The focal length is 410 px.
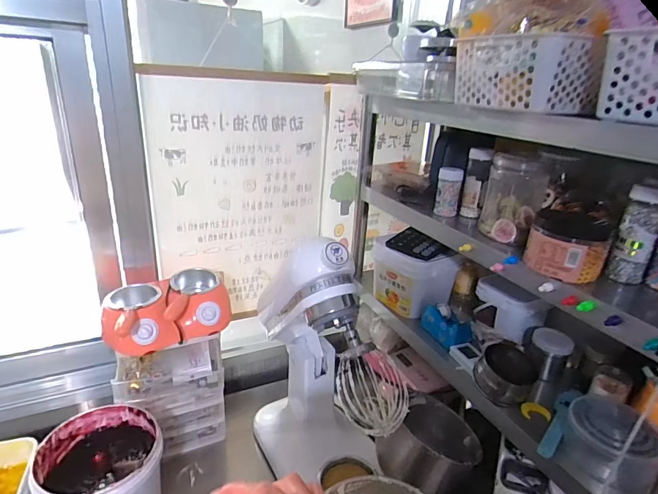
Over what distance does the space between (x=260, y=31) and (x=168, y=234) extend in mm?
1584

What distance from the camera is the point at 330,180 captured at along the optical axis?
3.416 feet

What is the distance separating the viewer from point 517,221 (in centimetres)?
65.6

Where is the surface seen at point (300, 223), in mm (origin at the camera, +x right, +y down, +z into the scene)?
(-73, -58, 1037)

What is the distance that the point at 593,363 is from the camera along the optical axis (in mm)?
719

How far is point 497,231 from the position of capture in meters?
0.669

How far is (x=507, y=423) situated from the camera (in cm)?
65.7

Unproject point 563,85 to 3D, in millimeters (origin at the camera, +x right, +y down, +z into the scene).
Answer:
(309, -213, 539)

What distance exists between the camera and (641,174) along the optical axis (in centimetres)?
65.5

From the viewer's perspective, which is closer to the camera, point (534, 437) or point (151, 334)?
point (534, 437)

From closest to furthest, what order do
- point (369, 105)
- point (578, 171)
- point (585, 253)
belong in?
point (585, 253), point (578, 171), point (369, 105)

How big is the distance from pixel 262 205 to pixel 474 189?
481mm

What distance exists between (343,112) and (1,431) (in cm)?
105.6

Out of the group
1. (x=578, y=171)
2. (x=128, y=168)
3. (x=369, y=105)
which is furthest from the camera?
(x=369, y=105)

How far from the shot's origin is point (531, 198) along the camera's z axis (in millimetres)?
662

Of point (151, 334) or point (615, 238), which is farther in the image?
point (151, 334)

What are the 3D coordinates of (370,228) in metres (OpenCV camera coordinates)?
(0.116, -0.052, 1.144)

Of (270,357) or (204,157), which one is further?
(270,357)

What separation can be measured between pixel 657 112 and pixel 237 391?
104.6 cm

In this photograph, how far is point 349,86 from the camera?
0.961 m

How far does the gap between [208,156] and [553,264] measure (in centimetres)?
69.6

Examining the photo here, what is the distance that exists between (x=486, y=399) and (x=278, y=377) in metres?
0.626

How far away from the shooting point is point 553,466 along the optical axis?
581 millimetres
